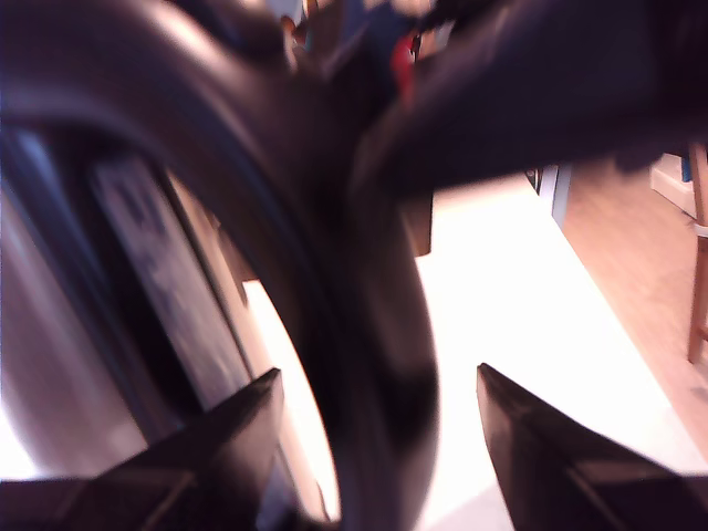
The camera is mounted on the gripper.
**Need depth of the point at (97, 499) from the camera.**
2.4 in

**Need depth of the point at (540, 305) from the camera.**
16.1 in

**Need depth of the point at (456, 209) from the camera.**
28.3 in

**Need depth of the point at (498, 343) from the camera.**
14.7 in

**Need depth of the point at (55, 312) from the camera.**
4.2 in

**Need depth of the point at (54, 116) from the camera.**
3.6 in

